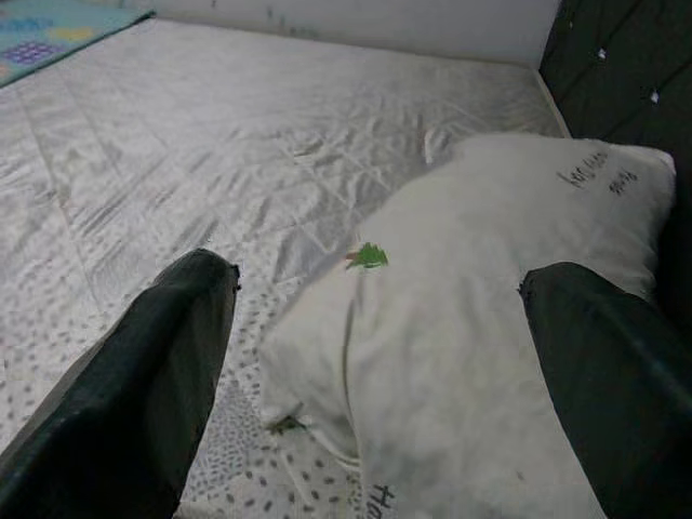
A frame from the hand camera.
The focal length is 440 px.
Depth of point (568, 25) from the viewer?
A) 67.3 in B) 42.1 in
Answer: B
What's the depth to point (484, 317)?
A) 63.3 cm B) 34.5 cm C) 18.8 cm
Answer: B
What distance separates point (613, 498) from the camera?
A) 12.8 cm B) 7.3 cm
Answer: B
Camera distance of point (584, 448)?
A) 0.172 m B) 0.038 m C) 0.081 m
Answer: C
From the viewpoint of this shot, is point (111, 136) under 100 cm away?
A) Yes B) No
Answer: A
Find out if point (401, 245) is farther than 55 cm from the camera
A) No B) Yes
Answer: A
